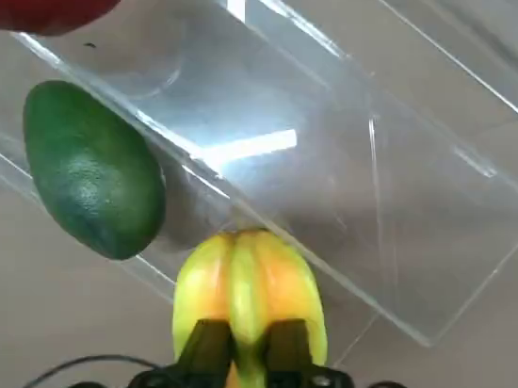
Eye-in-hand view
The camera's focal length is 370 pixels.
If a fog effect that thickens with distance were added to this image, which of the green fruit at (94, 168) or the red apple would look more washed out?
the green fruit
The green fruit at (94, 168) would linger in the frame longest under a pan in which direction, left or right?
left
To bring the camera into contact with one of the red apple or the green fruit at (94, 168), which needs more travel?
the green fruit
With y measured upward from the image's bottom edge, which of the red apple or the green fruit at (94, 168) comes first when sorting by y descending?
the red apple
